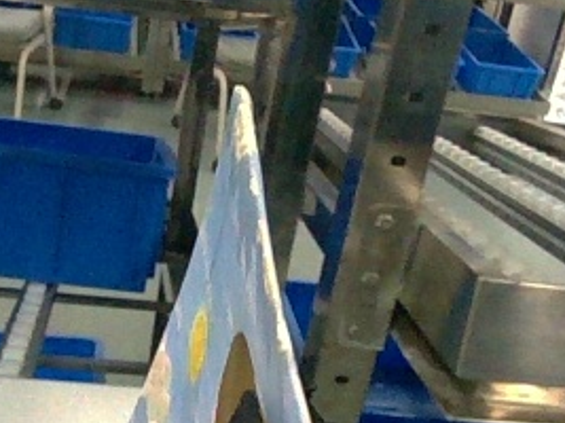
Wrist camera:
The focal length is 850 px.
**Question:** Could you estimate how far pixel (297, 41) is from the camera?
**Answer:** 581mm

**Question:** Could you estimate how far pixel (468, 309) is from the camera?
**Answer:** 560mm

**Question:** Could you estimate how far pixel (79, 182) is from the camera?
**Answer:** 1046mm

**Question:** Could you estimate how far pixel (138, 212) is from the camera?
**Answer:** 1070mm

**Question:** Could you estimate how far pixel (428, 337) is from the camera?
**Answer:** 616mm

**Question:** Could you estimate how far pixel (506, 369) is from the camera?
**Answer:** 573mm

